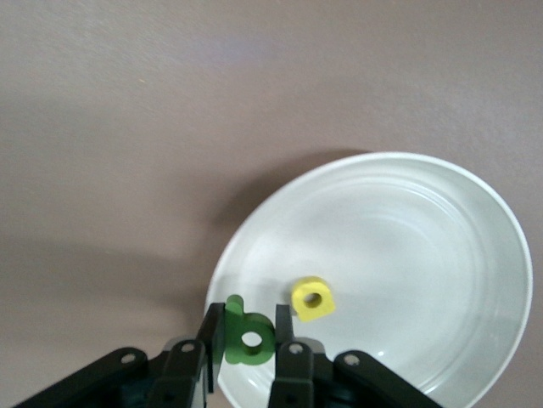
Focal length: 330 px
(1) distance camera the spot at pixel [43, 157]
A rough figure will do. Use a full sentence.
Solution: The picture puts the spot at pixel [43, 157] at a depth of 17 cm.
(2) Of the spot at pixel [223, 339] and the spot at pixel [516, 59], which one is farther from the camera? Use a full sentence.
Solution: Comparing the spot at pixel [223, 339] and the spot at pixel [516, 59], the more distant object is the spot at pixel [516, 59].
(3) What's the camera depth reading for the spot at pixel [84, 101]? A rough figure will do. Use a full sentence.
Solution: The distance between the lens and the spot at pixel [84, 101] is 17 cm.
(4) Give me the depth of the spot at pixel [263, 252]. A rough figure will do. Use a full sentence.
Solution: In this image, the depth of the spot at pixel [263, 252] is roughly 19 cm.
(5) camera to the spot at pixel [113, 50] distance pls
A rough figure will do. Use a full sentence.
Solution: The camera is separated from the spot at pixel [113, 50] by 17 cm.
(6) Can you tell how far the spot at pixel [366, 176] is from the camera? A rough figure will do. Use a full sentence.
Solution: In camera coordinates, the spot at pixel [366, 176] has a depth of 18 cm.
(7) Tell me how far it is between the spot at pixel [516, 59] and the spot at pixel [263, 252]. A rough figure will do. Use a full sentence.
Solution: The spot at pixel [516, 59] and the spot at pixel [263, 252] are 19 cm apart.
